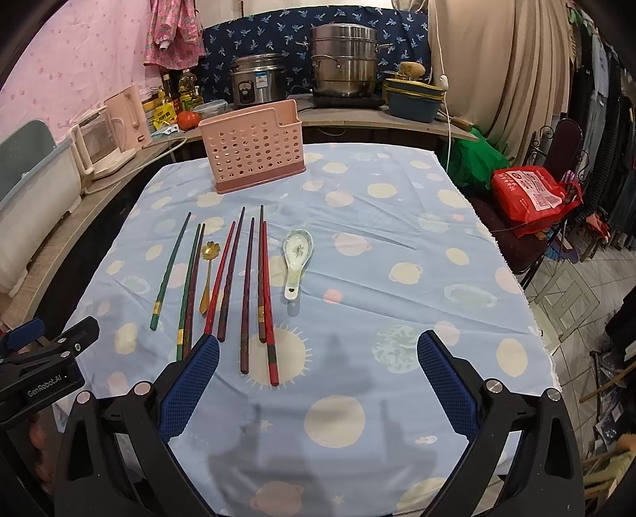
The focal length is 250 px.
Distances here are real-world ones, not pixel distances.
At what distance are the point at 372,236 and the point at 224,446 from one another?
0.305 metres

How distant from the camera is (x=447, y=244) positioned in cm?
31.9

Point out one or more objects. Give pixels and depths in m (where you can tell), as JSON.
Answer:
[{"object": "ceramic spoon", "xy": [296, 255], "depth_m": 0.310}, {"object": "red bag", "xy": [533, 195]}, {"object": "chopsticks", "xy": [247, 294], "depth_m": 0.271}, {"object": "holder", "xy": [254, 153], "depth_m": 0.411}, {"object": "gold spoon", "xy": [208, 275], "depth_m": 0.300}]

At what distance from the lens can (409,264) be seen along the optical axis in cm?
29.6

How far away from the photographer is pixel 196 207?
0.414 metres

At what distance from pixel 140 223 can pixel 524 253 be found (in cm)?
119.3

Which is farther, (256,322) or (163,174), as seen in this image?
(163,174)

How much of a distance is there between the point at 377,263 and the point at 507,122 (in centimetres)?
132.3

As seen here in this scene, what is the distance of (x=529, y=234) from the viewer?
29.26 inches

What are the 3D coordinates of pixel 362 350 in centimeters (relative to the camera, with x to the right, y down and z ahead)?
(4.1, 8.0, 22.5)

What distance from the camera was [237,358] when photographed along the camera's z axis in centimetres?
22.2

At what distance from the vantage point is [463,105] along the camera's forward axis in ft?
2.928

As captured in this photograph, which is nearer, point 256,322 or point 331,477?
point 331,477

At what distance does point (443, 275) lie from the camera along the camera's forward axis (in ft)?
0.922

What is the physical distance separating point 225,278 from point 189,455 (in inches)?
8.36

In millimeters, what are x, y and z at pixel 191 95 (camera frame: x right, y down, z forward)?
(-607, -813, 836)

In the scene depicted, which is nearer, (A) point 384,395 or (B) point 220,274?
(A) point 384,395

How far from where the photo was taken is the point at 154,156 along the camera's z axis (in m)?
0.556
